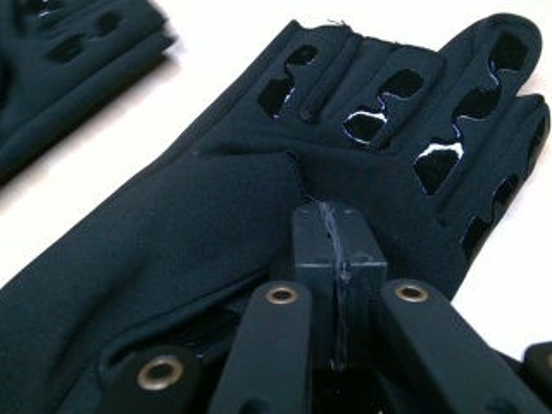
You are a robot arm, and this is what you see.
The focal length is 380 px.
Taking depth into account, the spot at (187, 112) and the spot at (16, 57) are 7 cm apart.
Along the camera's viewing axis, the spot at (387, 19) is 16 cm out.
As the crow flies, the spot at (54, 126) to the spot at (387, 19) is 14 cm.
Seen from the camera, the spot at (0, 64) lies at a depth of 14 cm.
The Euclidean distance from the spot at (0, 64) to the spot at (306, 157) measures 12 cm.
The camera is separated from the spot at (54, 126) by 13 cm.
